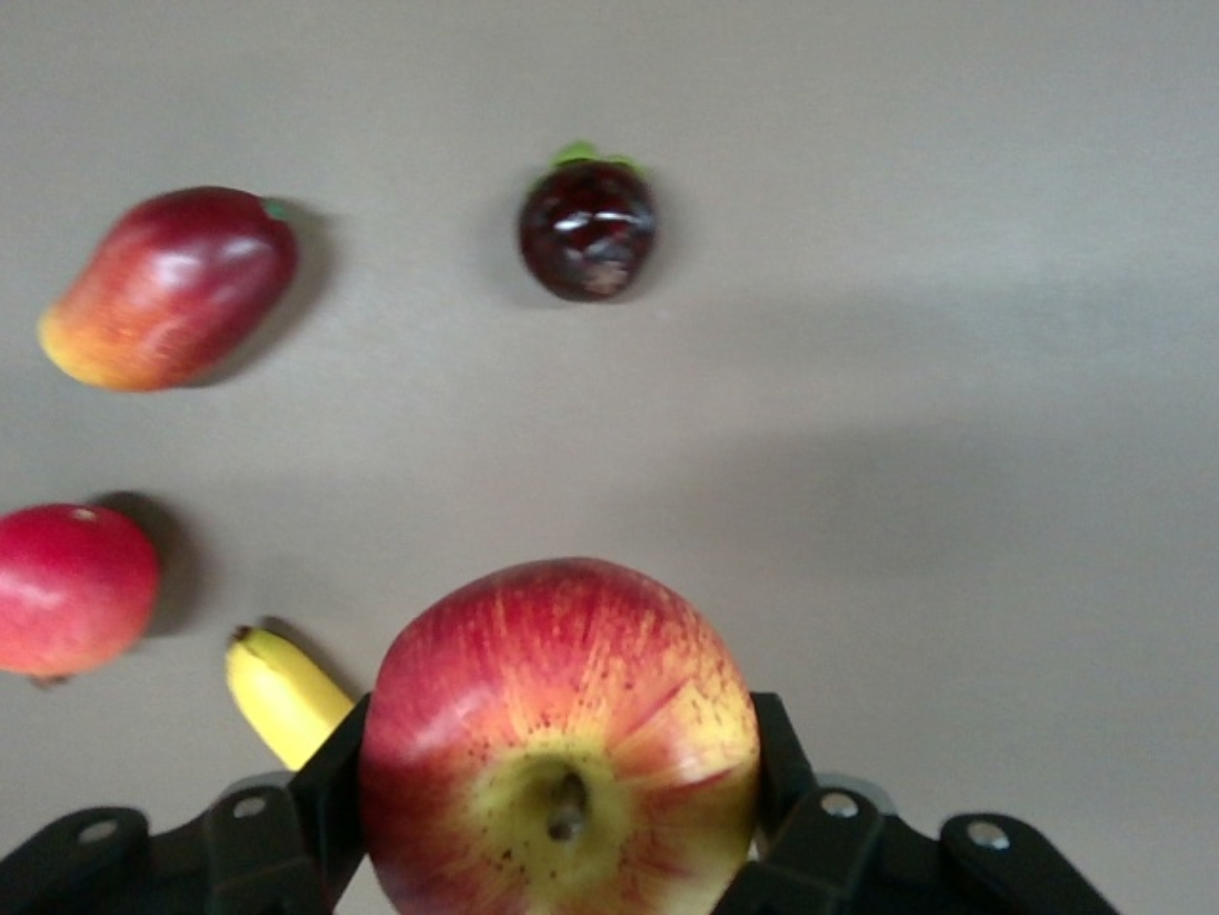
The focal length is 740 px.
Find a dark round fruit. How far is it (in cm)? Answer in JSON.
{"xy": [587, 229], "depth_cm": 29.9}
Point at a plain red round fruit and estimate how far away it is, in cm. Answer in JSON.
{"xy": [67, 589], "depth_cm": 31.7}
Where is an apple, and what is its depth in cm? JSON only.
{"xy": [557, 732], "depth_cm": 11.3}
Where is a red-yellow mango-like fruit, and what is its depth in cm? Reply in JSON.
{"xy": [168, 286], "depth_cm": 30.1}
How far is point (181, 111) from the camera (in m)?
0.340
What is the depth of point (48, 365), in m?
0.363
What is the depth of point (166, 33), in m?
0.334
